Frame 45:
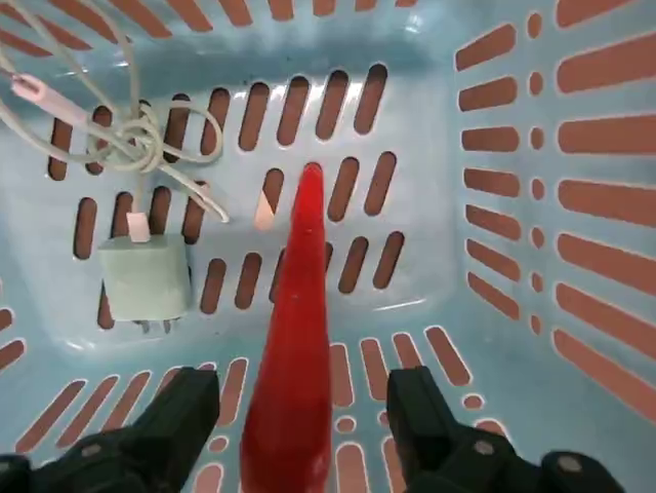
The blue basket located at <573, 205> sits 13.5 centimeters from the camera.
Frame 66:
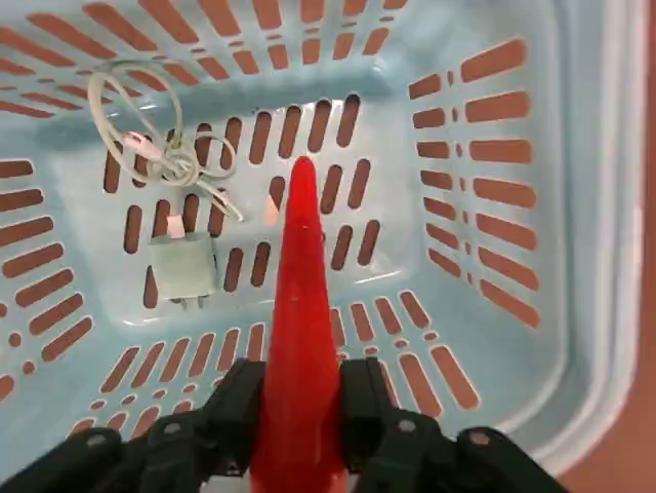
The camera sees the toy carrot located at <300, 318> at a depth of 13.7 centimeters.
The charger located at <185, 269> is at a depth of 28.4 centimeters.
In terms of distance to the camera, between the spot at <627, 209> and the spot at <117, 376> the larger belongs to the spot at <117, 376>.
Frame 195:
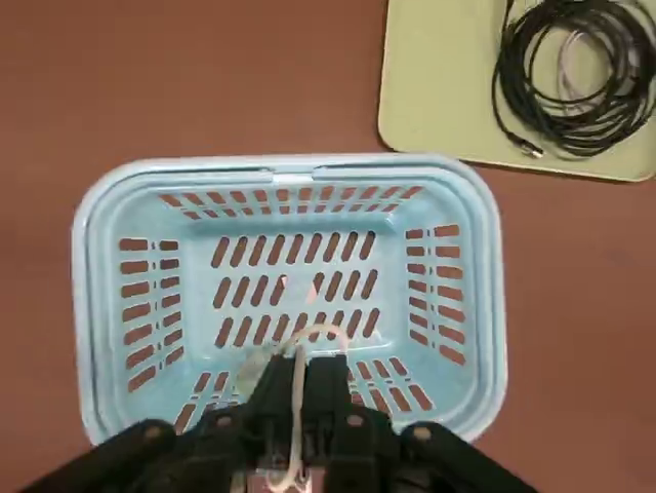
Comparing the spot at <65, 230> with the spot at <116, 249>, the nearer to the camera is the spot at <116, 249>.
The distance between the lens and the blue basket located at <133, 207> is 31.3 centimeters.
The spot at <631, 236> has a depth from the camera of 51.9 centimeters.
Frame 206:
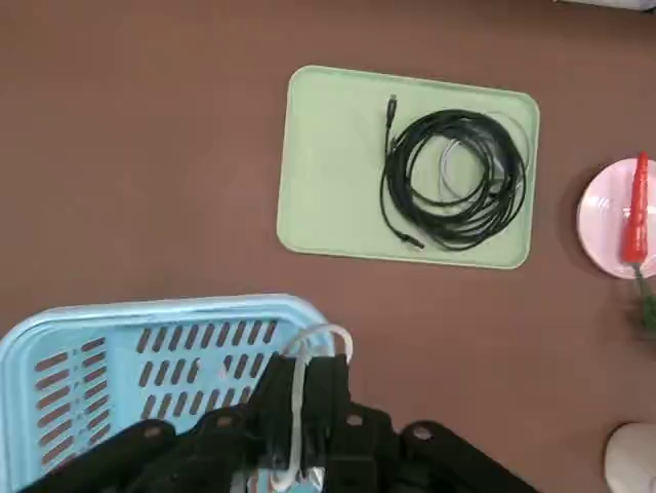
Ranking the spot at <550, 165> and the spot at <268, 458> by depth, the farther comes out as the spot at <550, 165>.
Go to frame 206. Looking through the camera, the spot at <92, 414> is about 48.6 centimeters away.
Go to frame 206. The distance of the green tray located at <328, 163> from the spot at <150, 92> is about 26.4 centimeters.
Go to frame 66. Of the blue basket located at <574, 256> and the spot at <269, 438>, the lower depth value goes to the spot at <269, 438>.
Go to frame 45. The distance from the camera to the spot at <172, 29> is 17.8 centimeters.
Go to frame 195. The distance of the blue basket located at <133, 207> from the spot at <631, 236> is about 59.1 centimeters.
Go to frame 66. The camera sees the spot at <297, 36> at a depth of 20.3 centimeters.
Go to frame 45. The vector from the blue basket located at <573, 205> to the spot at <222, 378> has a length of 18.8 centimeters.
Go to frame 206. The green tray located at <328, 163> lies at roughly 57.1 centimeters from the camera.
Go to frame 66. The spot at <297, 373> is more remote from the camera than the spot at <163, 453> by 3.0 centimeters.
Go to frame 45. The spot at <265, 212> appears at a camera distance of 23.4 centimeters.
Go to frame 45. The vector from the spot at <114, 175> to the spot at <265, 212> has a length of 8.7 centimeters.
